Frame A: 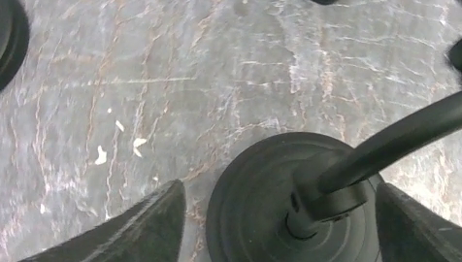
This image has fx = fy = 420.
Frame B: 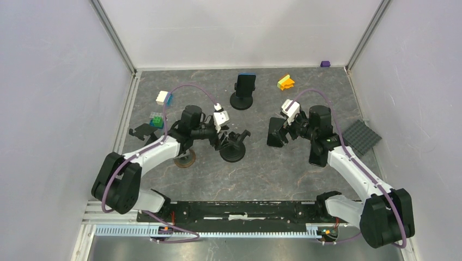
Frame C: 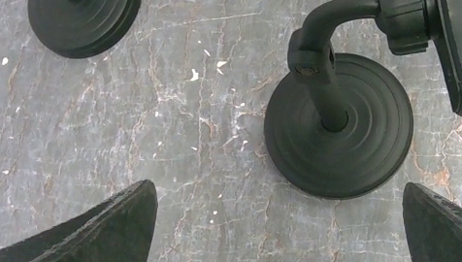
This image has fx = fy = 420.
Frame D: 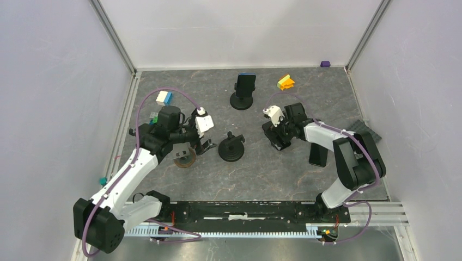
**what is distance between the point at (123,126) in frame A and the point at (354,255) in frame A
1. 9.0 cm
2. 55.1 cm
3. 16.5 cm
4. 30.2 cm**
3

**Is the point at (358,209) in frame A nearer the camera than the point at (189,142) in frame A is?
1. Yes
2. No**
1

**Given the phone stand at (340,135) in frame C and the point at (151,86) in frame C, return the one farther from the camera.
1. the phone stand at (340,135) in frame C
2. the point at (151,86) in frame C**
2

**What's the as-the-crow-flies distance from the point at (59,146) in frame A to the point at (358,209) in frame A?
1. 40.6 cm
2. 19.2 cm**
2

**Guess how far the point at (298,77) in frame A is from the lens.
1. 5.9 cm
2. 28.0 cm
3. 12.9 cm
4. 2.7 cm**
2

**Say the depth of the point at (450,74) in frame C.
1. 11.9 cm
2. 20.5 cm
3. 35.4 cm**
1

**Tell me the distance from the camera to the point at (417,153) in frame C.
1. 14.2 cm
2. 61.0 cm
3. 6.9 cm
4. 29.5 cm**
4

